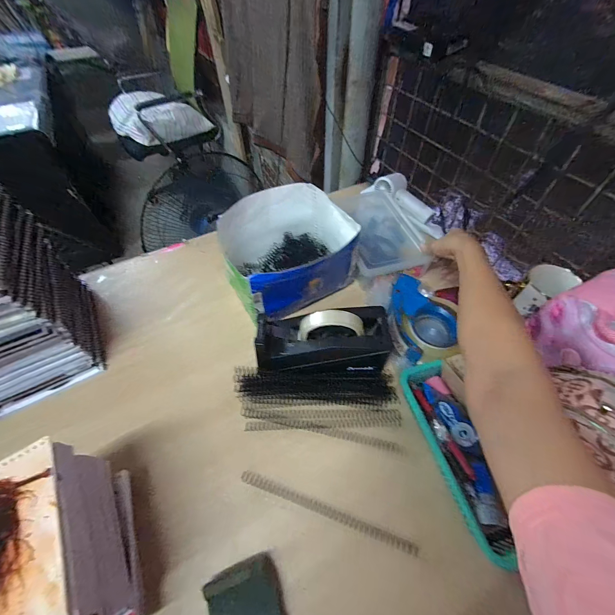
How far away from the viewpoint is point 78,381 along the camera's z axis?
0.463 meters

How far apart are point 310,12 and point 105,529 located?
3.311ft

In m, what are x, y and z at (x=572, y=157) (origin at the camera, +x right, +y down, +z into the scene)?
(0.389, -0.220, 0.415)

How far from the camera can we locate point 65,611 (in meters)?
0.207

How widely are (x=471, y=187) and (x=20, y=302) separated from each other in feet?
2.478

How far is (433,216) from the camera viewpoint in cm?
66.3

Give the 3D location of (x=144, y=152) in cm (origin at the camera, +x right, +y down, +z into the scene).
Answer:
(-112.7, -106.8, 195.6)

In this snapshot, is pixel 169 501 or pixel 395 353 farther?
pixel 395 353

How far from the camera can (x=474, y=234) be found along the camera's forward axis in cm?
58.2

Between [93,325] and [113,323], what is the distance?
31 millimetres

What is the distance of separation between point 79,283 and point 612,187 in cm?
88.4

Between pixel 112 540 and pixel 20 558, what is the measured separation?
0.249ft

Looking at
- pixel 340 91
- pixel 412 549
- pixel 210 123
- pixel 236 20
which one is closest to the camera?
pixel 412 549

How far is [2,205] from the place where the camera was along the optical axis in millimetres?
396

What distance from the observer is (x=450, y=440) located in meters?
0.363

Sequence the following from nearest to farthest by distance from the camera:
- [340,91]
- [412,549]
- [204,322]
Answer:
[412,549]
[204,322]
[340,91]

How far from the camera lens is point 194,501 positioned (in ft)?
1.234

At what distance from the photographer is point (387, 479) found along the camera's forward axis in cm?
38.1

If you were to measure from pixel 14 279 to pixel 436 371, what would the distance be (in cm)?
58.0

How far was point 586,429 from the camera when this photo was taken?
0.910 ft

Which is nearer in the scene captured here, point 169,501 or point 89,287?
point 169,501

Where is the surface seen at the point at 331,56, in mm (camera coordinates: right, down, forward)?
(55, -573, 647)

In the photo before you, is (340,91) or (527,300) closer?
(527,300)
